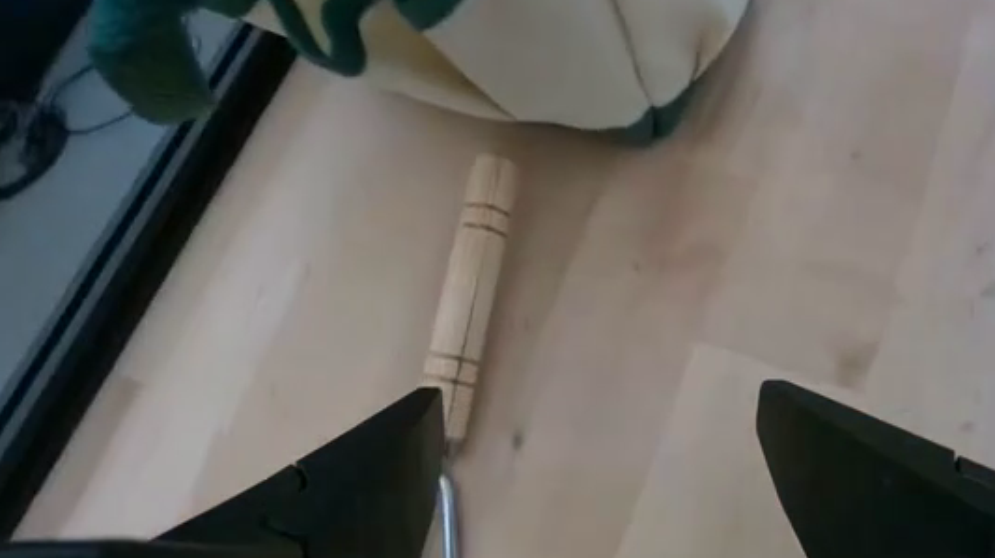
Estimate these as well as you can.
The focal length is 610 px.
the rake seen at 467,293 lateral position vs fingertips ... left 0.034m
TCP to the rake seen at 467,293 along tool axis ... 0.087m
